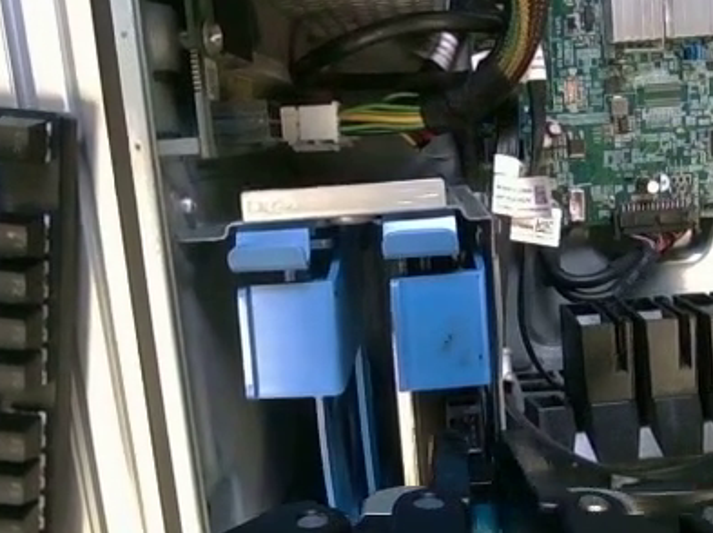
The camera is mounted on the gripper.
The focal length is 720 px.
What depth does the camera see pixel <53, 470> at?
(1) 13 in
(2) 26 in
(1) 13 in
What depth does the camera see pixel <603, 189> at?
(1) 24 in
(2) 11 in
(2) 11 in
What depth does the camera see the disk at <443, 325> at?
(1) 3 in
(2) 6 in
(3) 2 in
(2) 6 in
What depth does the camera see pixel <436, 28> at?
(1) 4 in
(2) 8 in
(2) 8 in
What depth does the camera see pixel <363, 477> at?
(1) 8 in
(2) 62 in
(3) 32 in
(4) 16 in
(1) 8 in
What depth does the camera see pixel <207, 133> at?
(1) 7 in
(2) 14 in
(1) 7 in
